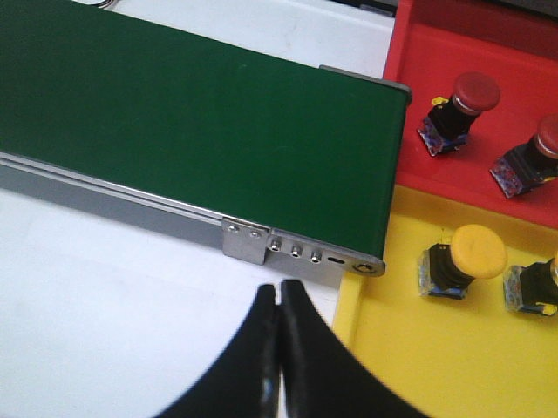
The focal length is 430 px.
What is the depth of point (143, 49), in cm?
34.5
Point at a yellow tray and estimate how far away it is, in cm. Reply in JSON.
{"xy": [467, 357], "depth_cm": 32.4}
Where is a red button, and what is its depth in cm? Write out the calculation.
Pixel: (477, 91)
Opposite edges: (454, 83), (499, 98)
Span in pixels = √((499 − 454)² + (98 − 83)²) = 47 px
Actual span ≈ 3.6 cm
Distance from the camera = focal length × actual span / span in pixels = 430 × 3.6 / 47 = 32.9 cm
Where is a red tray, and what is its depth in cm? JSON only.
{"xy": [445, 38], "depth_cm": 47.9}
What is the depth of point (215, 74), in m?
0.34
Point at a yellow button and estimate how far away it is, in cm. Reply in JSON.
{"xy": [477, 250], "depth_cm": 28.4}
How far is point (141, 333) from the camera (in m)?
0.32
